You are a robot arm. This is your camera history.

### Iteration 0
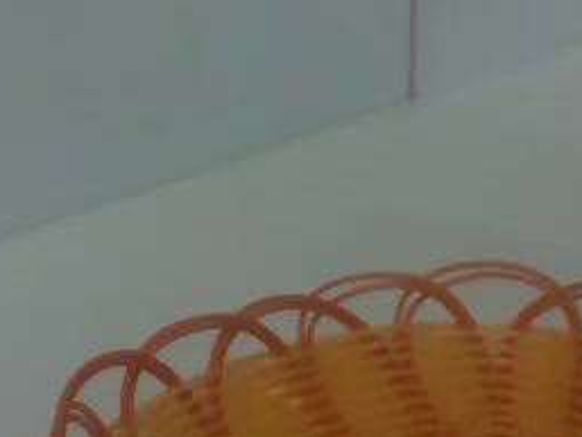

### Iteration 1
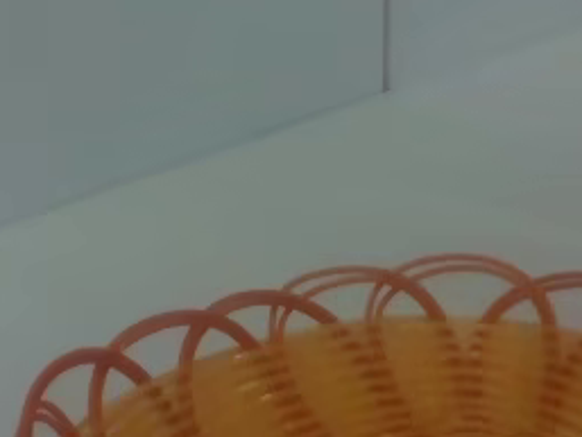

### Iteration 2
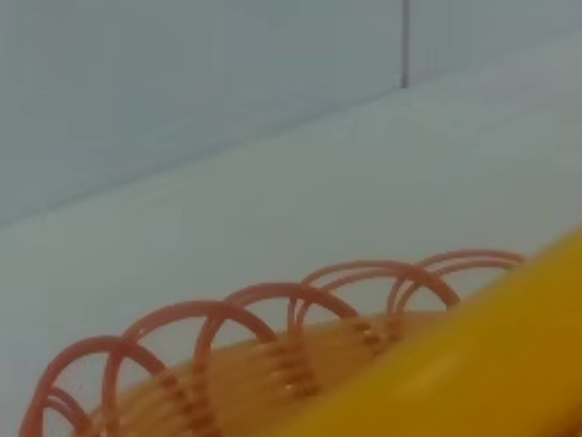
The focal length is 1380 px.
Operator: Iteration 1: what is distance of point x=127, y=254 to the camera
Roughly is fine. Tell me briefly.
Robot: The camera depth at point x=127, y=254 is 511 millimetres.
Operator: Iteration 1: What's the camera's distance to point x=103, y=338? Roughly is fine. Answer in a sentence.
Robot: Seen from the camera, point x=103, y=338 lies at a depth of 445 millimetres.
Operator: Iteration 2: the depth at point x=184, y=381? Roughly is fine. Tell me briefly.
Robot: The camera depth at point x=184, y=381 is 318 millimetres.
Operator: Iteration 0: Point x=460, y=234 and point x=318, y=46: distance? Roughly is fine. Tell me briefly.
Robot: Point x=460, y=234 and point x=318, y=46 sit about 145 millimetres from each other.
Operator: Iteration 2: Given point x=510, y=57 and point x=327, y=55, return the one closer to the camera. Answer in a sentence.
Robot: Out of point x=510, y=57 and point x=327, y=55, closest to the camera is point x=327, y=55.
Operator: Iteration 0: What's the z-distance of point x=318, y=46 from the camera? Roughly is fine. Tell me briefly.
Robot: From the lens, point x=318, y=46 is about 642 millimetres away.
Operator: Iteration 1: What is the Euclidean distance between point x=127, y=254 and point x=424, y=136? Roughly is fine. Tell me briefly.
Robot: The straight-line distance between point x=127, y=254 and point x=424, y=136 is 182 millimetres.
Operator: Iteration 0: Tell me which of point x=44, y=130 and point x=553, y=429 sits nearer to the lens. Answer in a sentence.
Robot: The nearer to the camera, of point x=44, y=130 and point x=553, y=429, is point x=553, y=429.
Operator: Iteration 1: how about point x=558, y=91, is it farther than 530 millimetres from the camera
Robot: Yes.
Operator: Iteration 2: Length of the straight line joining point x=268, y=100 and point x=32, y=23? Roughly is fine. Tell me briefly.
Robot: The distance from point x=268, y=100 to point x=32, y=23 is 144 millimetres.
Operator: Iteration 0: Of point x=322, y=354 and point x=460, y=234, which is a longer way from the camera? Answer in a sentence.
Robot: Of the pair point x=322, y=354 and point x=460, y=234, the one farther out is point x=460, y=234.
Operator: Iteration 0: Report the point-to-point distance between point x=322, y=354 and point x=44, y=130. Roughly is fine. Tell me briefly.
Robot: Point x=322, y=354 and point x=44, y=130 are 219 millimetres apart.
